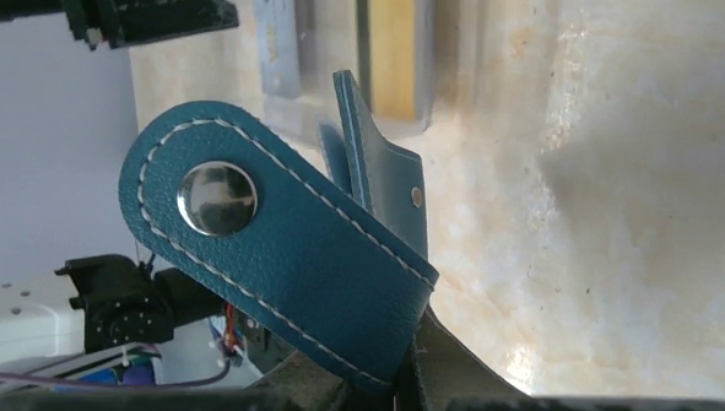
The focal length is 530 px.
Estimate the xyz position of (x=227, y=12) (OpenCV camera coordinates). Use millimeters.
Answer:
(-93, -133, 376)

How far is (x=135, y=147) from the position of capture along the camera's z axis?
0.075 meters

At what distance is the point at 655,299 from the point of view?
0.726ft

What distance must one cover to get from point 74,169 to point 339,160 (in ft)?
2.396

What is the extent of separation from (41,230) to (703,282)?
794 millimetres

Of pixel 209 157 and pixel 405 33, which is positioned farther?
pixel 405 33

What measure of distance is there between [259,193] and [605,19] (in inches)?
7.68

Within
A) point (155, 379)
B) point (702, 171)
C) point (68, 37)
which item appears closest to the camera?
point (702, 171)

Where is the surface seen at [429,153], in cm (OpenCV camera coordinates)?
(4.1, -3.0, 31.3)

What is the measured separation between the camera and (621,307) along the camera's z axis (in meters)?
0.235

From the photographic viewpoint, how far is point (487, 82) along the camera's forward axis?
26.9 cm

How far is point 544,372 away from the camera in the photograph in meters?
0.278

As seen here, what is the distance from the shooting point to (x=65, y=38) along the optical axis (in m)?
0.697

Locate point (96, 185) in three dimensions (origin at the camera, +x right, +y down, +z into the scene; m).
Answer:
(-0.375, -0.028, 0.780)

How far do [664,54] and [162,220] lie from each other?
201 mm

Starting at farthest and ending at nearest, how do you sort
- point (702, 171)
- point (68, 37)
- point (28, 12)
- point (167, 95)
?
point (68, 37) → point (167, 95) → point (28, 12) → point (702, 171)

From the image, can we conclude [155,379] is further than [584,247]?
Yes

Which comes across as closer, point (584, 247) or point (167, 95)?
point (584, 247)

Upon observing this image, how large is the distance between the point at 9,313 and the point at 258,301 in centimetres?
46.8

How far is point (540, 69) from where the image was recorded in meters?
0.244

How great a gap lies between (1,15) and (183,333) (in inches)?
20.37

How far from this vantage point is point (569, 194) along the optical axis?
0.802 ft

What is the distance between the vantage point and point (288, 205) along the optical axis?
0.080 metres
